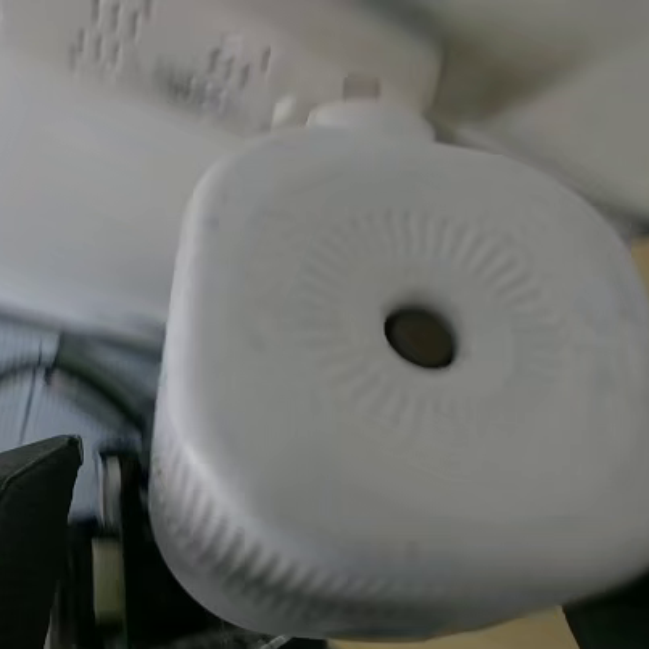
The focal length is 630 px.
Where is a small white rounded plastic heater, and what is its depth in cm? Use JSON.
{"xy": [425, 435], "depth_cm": 6.8}
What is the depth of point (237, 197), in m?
0.075
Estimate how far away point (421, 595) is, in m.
0.066
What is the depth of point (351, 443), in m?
0.066
